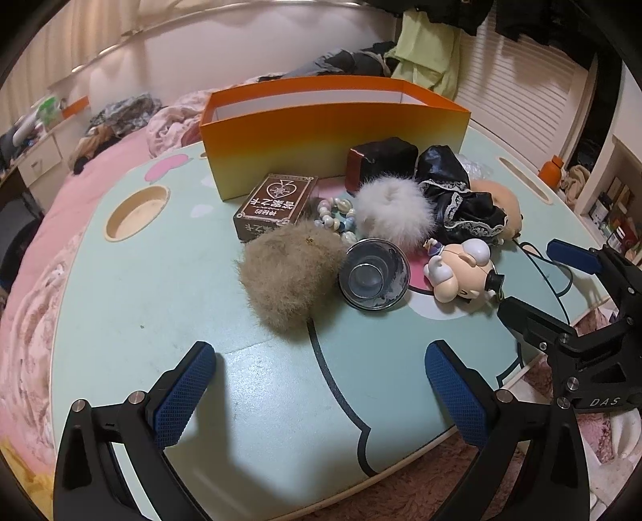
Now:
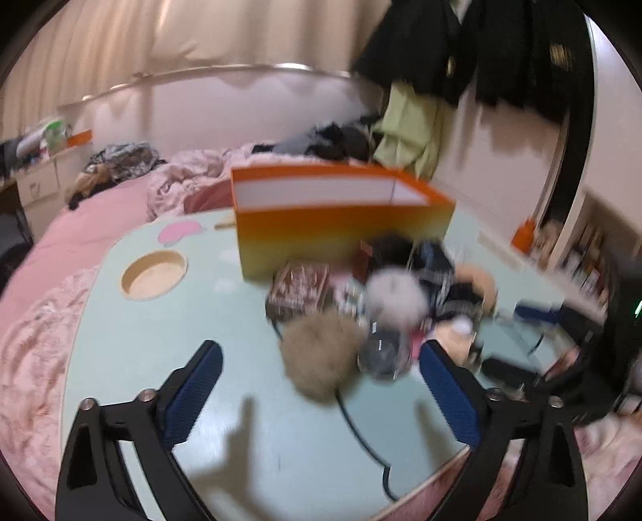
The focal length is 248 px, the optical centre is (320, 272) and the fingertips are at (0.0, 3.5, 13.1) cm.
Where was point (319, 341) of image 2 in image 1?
[284, 258]
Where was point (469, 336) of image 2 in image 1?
[485, 264]
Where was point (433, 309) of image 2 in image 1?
[440, 225]
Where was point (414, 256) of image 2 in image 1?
[419, 164]
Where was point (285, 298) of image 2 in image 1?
[255, 211]
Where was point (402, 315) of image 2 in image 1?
[398, 227]
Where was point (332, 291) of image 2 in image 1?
[314, 204]
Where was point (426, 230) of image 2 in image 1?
[435, 138]
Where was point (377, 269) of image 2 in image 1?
[372, 179]
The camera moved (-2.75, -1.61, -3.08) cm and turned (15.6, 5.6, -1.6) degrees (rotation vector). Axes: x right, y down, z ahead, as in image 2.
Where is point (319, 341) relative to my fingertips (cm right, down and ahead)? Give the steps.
Match in image 1: (284, 258)
Lens distortion: small
With the camera's turn undone = (284, 258) rotated by (-15.6, -5.6, 1.6) degrees = (257, 325)
Disparity in x = 257 - 319 = -62 px
Pixels from centre = 257 - 320 = -63 px
Depth = (focal length * move right - pixels from centre * move ahead) / disparity = (248 * (-2.75) - (-63) * (-3.08)) / (-62) = (-682 - 194.04) / (-62) = -876.04 / (-62) = 14.1 cm
Right of the camera = (x - centre x) * depth / focal length = (319 - 320) * 14.1 / 248 = -0.1 cm
Down from the camera = (y - centre y) * depth / focal length = (341 - 272) * 14.1 / 248 = 3.9 cm
From the fingertips = (right, down, depth) - fingertips = (-0.1, 3.9, 14.1) - (0.0, 3.5, 13.1) = (-0.1, 0.4, 1.0) cm
Would the fingertips close on that exact spot? maybe
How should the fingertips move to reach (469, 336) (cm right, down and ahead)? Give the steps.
Match in image 1: (485, 264)
Lens distortion: too large to triangulate
Estimated depth ~ 14.3 cm
Right of the camera ~ 10.1 cm
Down from the camera ~ 4.3 cm
From the fingertips = (right, down, depth) - fingertips = (10.1, 4.3, 14.3) - (0.0, 3.5, 13.1) = (10.1, 0.8, 1.2) cm
Would the fingertips close on that exact spot? no
